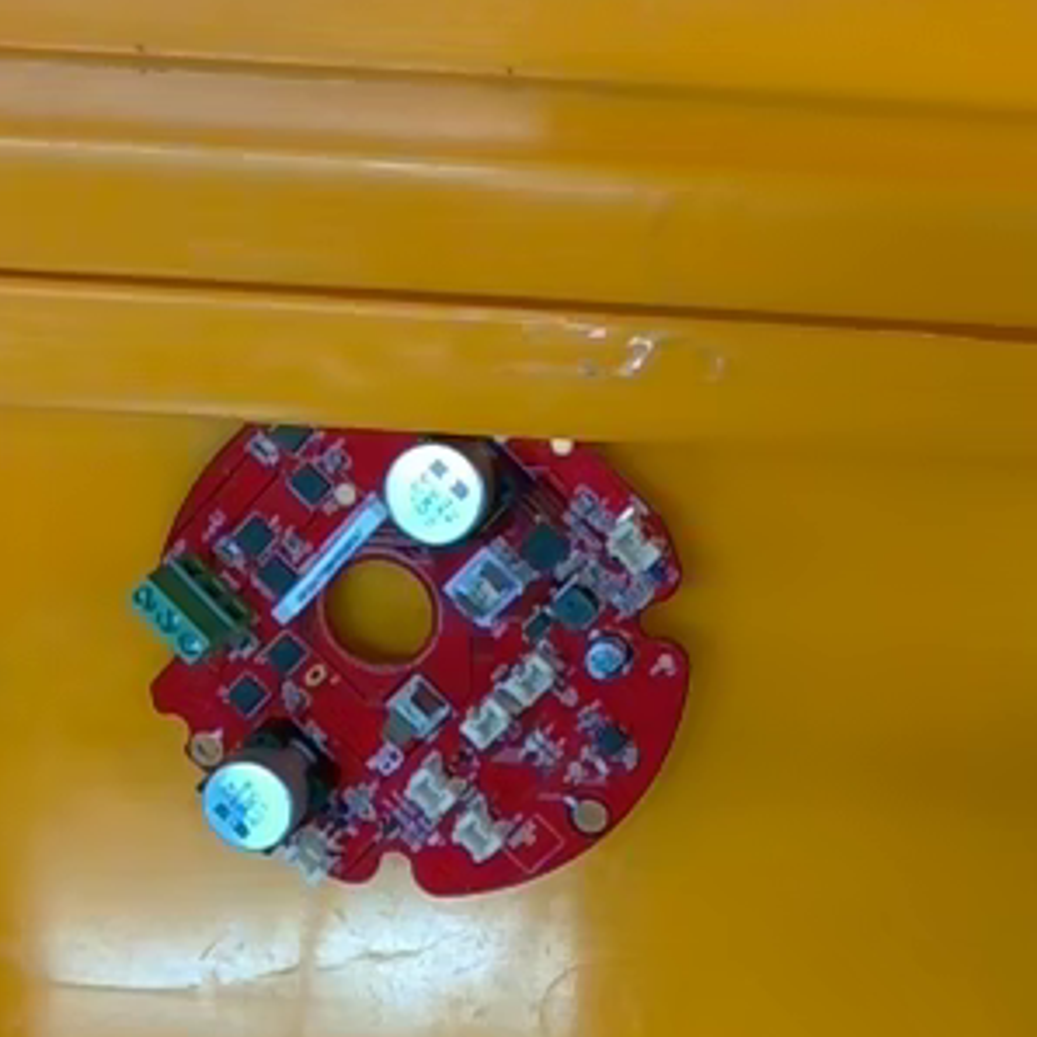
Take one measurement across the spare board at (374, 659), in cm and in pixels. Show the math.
True size ≈ 8.5 cm
Opposite edges: (172, 648), (687, 676)
Size in the image = √((687 - 172)² + (676 - 648)²) = 516 px
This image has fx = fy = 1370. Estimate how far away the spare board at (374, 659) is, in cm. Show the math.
Distance = focal length · true size / size in the image = 1370 · 8.5 / 516 = 22.6 cm
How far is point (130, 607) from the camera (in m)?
0.24
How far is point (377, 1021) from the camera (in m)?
0.28
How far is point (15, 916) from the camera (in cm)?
26.8
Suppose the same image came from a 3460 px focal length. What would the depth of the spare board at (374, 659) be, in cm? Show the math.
Distance = focal length · true size / size in the image = 3460 · 8.5 / 516 = 57.0 cm
